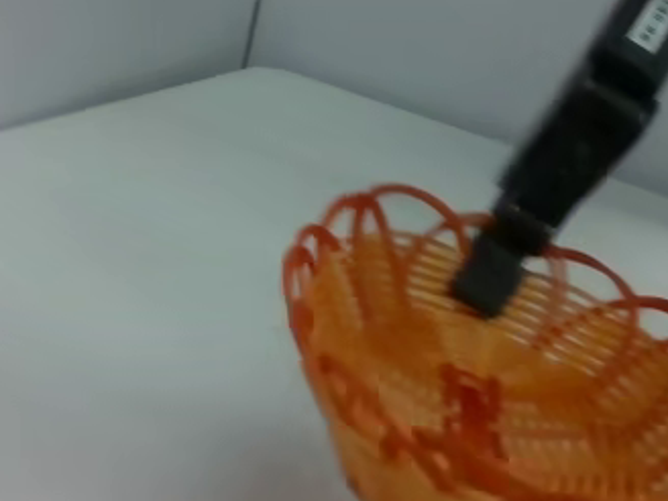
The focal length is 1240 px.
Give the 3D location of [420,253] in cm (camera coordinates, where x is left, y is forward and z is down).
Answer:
(-2.8, 40.3, 0.1)

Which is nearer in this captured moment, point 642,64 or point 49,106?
point 642,64

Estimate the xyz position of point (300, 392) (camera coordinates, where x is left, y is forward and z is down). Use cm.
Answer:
(1.3, 47.4, 5.4)

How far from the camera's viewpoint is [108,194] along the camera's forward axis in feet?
2.01

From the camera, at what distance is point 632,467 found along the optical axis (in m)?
0.38

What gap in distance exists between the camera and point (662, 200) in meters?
0.86

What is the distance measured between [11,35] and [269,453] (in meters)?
0.32

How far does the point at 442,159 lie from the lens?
822 mm

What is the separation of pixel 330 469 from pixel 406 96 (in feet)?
1.73

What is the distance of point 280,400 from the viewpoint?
463 millimetres

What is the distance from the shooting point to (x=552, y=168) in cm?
35.6

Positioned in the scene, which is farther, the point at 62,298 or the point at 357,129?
the point at 357,129

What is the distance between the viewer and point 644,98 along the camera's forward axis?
35.4cm

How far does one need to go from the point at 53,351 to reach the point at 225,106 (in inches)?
15.28

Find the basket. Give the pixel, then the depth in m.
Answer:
(522,426), 0.399 m

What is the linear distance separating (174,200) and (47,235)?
0.10 meters

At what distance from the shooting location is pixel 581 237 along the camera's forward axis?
0.74 metres

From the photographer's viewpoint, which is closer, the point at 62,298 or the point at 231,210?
the point at 62,298
